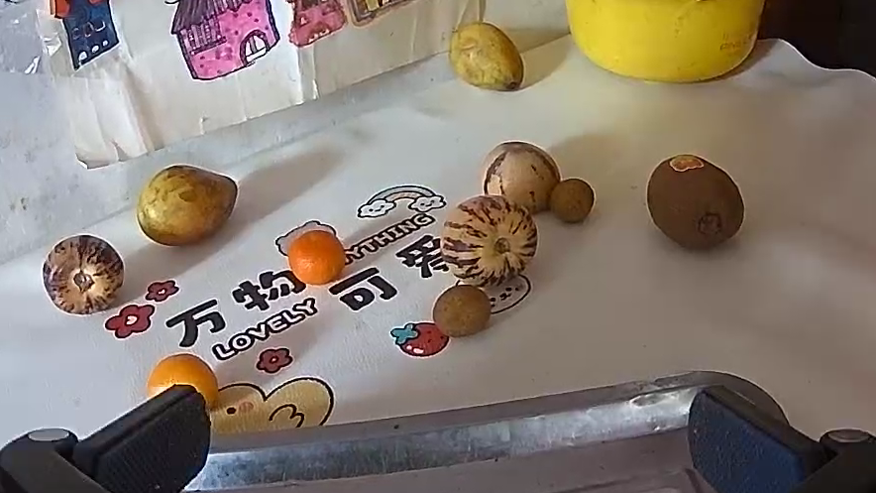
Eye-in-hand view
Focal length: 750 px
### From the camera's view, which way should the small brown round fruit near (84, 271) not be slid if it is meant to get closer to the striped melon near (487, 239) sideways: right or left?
Left.

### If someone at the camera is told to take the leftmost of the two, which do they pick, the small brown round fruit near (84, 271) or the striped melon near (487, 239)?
The small brown round fruit.

